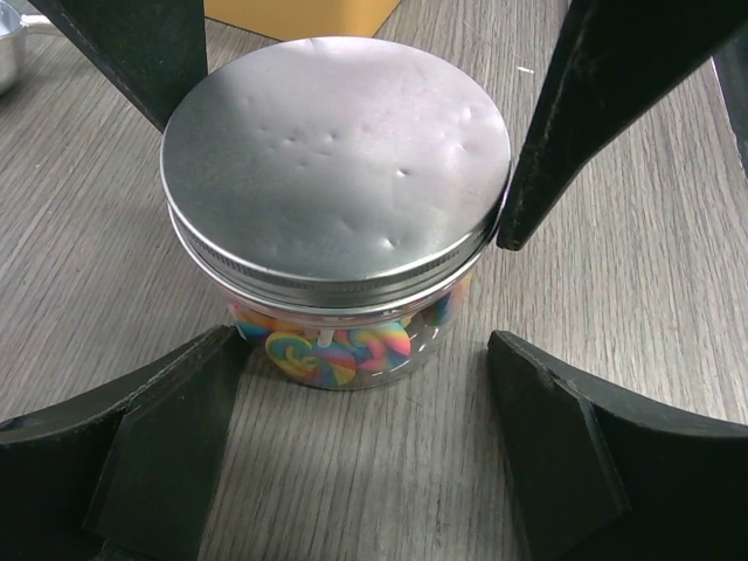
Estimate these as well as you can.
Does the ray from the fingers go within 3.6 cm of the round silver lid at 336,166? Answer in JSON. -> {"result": false}
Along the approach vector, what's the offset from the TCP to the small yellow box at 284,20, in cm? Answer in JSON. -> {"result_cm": 16.3}
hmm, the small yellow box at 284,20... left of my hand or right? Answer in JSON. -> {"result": "left"}
